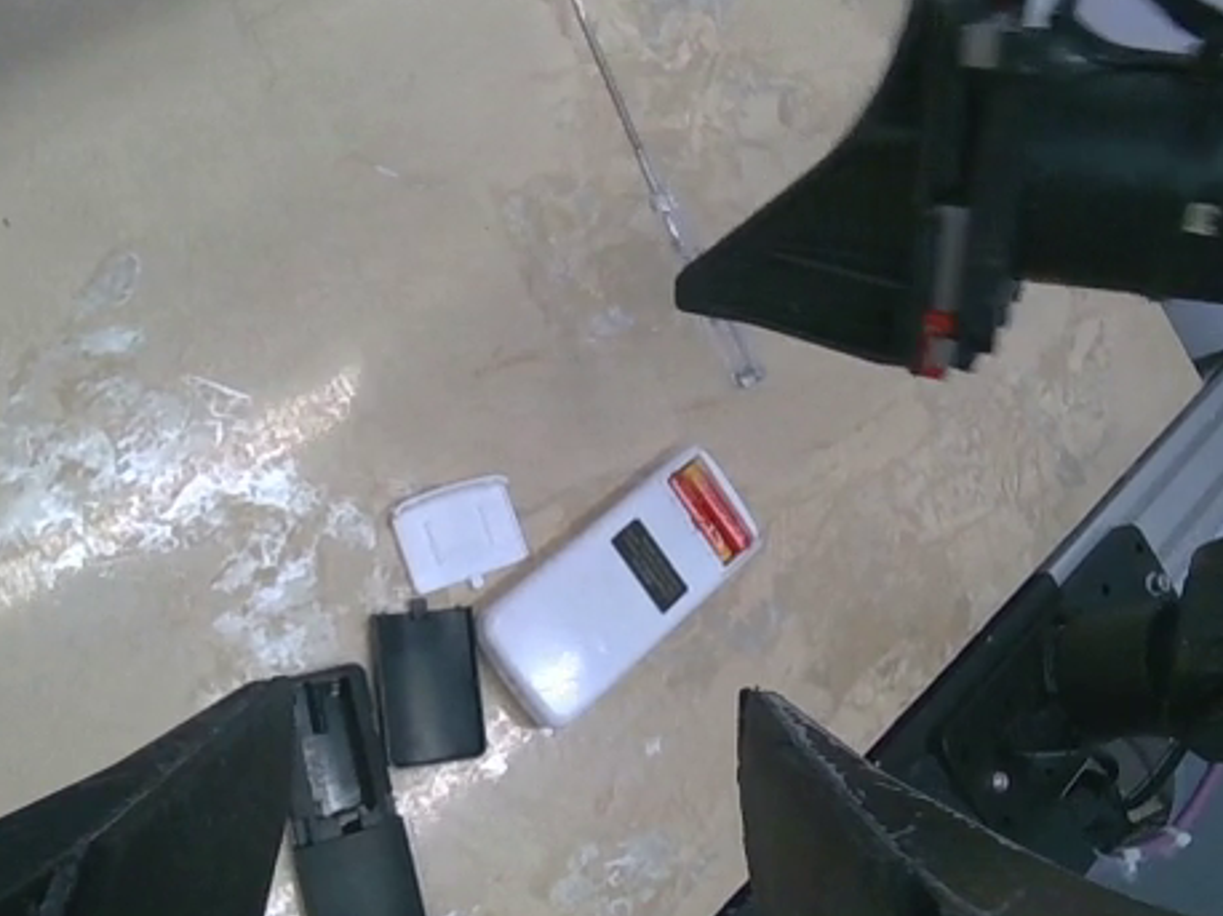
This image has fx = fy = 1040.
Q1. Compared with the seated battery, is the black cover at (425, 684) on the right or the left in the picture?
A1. left

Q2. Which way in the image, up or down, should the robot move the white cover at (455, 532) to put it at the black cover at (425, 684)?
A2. down

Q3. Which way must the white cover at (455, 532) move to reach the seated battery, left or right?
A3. right

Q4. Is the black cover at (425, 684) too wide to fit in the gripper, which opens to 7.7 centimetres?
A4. no

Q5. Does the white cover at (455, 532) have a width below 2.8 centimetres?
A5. no

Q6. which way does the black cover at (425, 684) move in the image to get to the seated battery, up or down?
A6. up

